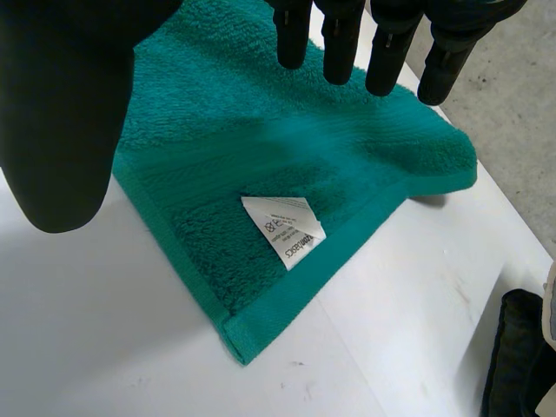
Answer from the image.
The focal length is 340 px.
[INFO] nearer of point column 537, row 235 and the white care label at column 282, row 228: the white care label at column 282, row 228
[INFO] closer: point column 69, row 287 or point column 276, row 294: point column 69, row 287
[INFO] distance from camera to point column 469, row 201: 43.2 centimetres
